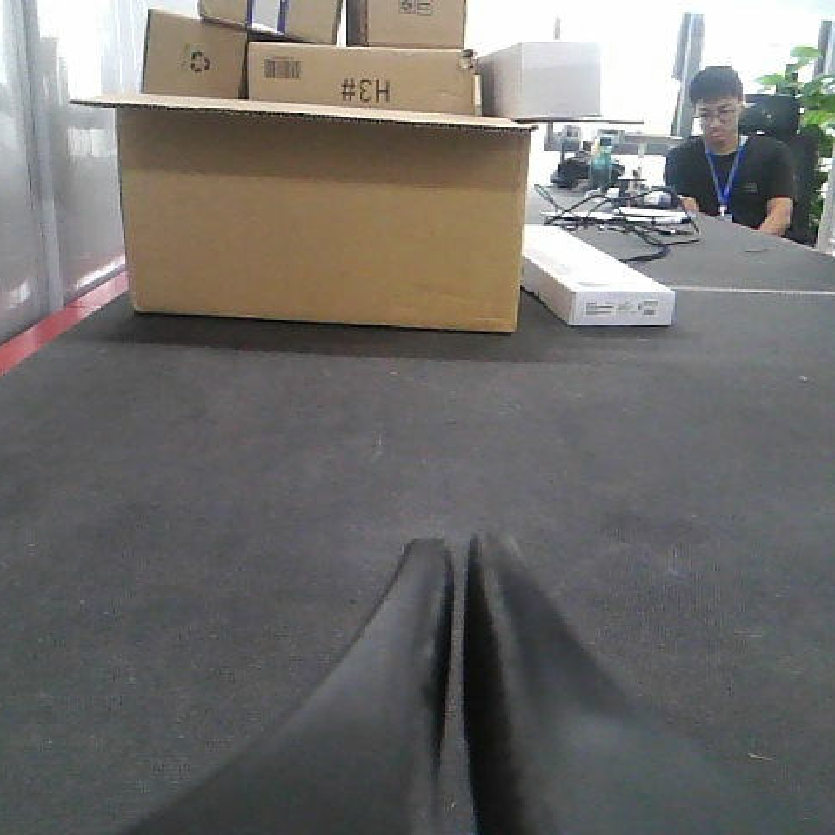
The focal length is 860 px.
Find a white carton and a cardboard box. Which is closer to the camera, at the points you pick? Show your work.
White carton: at (597, 287), depth: about 110.2 cm
Cardboard box: at (319, 216), depth: about 97.0 cm
Depths: 97.0 < 110.2
Closer: cardboard box
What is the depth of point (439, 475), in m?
0.62
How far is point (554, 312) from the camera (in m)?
1.15
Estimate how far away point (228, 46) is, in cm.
96.9
